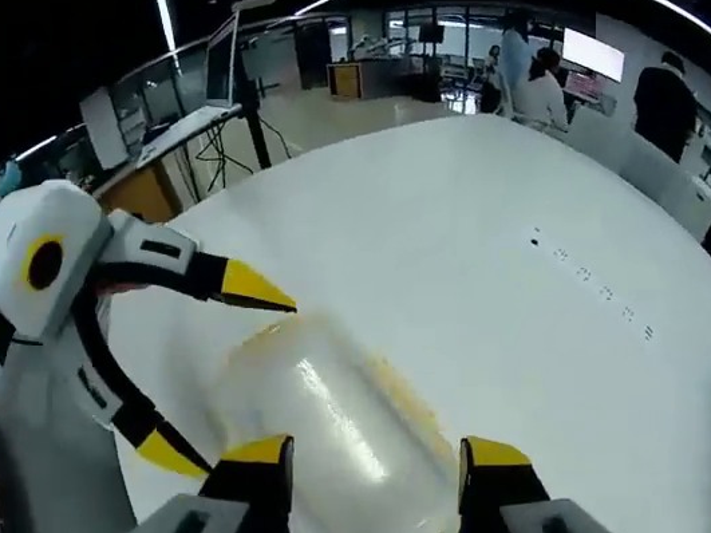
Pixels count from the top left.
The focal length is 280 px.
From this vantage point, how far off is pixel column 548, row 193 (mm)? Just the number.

429

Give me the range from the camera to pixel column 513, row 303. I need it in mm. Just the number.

267

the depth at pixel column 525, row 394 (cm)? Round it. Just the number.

20

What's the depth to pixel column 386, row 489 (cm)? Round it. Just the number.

16

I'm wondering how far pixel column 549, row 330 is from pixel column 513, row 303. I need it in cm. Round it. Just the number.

5

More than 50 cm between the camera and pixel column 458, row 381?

no

